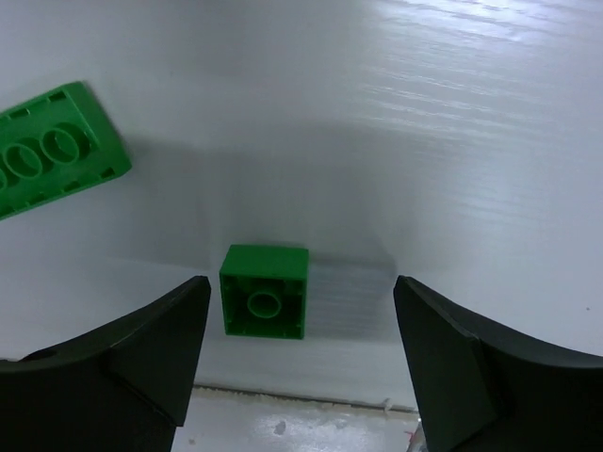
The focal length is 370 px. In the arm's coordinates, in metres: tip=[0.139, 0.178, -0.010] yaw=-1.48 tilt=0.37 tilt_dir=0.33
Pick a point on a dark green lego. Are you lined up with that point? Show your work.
Dark green lego: pixel (262, 278)
Where the gripper would land: (301, 284)
Error right in the image ≈ -0.013 m
Error up in the image ≈ 0.007 m
Image right, in the arm's axes = (cos(yaw), sin(yaw)) = (cos(-1.48), sin(-1.48)) = (0.091, -0.996)
Image up, in the arm's axes = (-sin(yaw), cos(yaw)) = (0.996, 0.091)
Move = error right × image right + error up × image up = -0.013 × (0.091, -0.996) + 0.007 × (0.996, 0.091) = (0.006, 0.014) m
New position = tip + move = (0.139, 0.178) + (0.006, 0.014) = (0.145, 0.192) m
Distance to move = √(0.006² + 0.014²) = 0.015 m
Lined up (within 0.02 m)? 0.015 < 0.02, so yes
